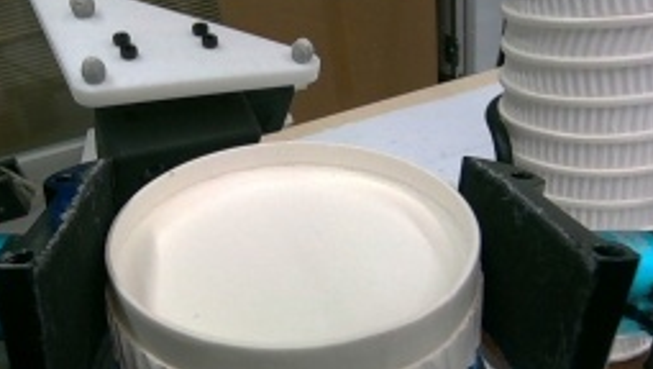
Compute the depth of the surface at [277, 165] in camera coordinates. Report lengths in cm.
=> about 12.5cm
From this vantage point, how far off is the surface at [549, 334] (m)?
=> about 0.089m
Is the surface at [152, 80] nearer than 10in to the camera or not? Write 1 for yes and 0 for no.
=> 1
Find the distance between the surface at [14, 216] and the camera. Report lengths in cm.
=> about 191.8cm
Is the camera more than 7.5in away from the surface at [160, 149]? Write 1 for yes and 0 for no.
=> 0
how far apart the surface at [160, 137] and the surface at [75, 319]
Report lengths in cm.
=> about 7.8cm
